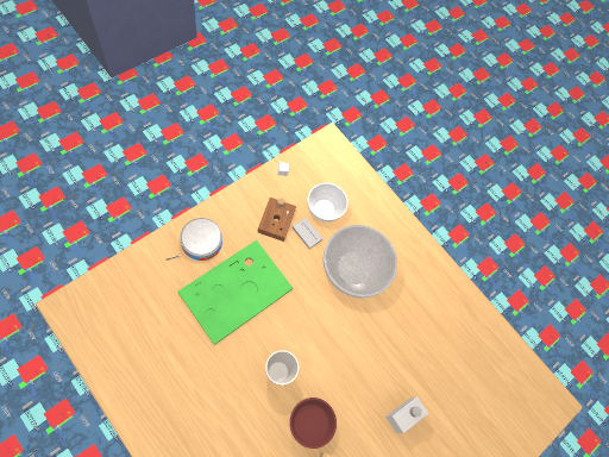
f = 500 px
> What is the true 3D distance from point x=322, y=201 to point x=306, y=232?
3.6 inches.
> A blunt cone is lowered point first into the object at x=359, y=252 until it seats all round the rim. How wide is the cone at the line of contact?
5.7 inches.
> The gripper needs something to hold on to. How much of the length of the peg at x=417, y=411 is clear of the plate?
0.7 inches.
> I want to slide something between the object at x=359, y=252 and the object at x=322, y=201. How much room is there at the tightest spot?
1.1 inches.
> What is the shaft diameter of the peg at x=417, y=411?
0.7 inches.
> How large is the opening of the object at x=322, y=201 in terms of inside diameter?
3.3 inches.
